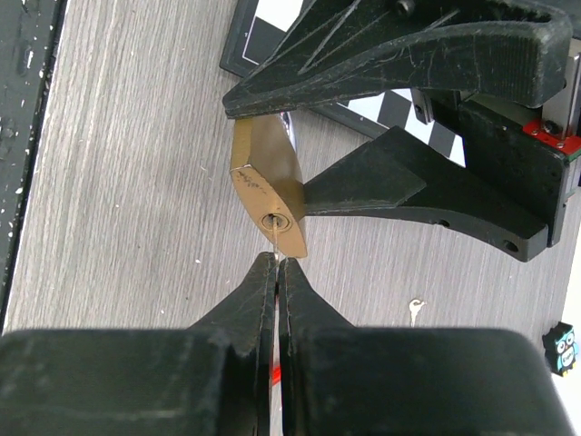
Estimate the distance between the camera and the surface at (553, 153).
136 millimetres
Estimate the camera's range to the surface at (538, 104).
108 millimetres
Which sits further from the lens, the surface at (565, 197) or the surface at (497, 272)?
the surface at (497, 272)
